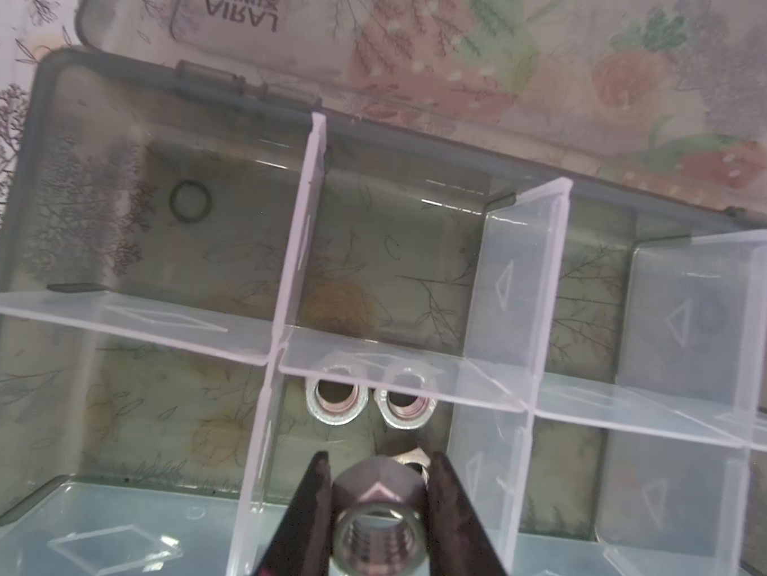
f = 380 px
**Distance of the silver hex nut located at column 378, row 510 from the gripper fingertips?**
1.1 cm

